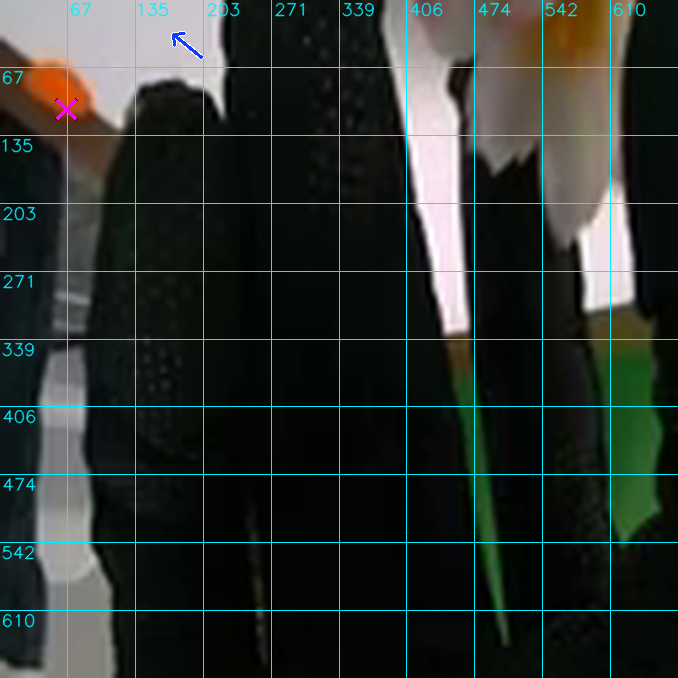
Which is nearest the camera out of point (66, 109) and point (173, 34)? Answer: point (173, 34)
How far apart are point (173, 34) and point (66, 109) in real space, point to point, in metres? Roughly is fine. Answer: 0.05 m
